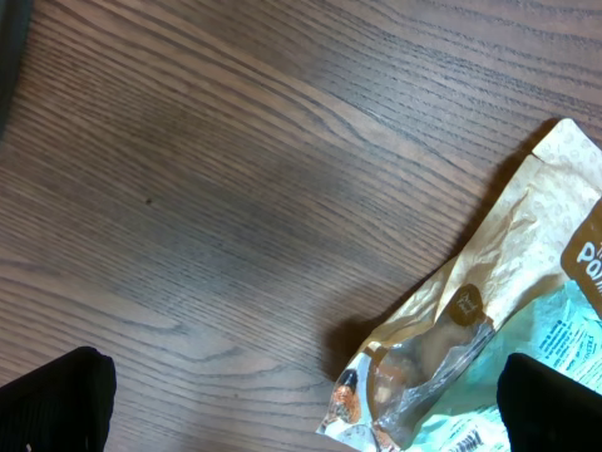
1. Camera-to-surface at column 158, row 118 range in m?
0.221 meters or so.
2. How far do you reckon the surface at column 561, row 286 is from the surface at column 346, row 249 in m?
I'd say 0.113 meters.
3. Give the depth of the surface at column 445, row 145 relative to the camera. (in m)
The depth is 0.226 meters.
4. Distance to the surface at column 443, row 219 exceeds distance to the surface at column 561, row 286 by how much in m?
Roughly 0.033 meters.
5. Give me the depth of the surface at column 437, row 244. (in m)
I'd say 0.241 meters.
6. The surface at column 346, row 249: more than 0.2 meters from the lens or not?
yep
7. Please tell me the depth of the surface at column 36, row 275 as seen from the camera. (in m)
About 0.246 meters.
